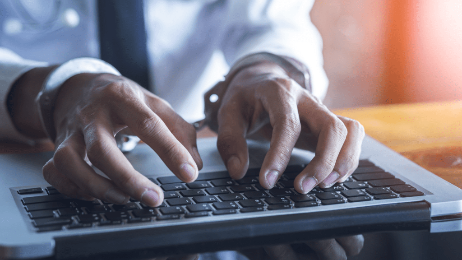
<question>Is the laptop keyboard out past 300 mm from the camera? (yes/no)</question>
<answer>Yes</answer>
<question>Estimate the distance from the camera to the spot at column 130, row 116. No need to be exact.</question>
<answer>Approx. 451 mm</answer>
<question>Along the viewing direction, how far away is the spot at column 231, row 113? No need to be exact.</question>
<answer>Approx. 524 mm</answer>
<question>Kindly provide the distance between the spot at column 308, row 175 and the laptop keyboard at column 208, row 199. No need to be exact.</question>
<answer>Approx. 73 mm</answer>
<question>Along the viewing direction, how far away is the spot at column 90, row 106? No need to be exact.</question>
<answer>Approx. 459 mm</answer>
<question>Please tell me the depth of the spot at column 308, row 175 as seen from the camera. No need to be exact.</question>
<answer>Approx. 441 mm</answer>
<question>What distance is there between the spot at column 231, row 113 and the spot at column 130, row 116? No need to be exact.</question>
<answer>Approx. 103 mm</answer>
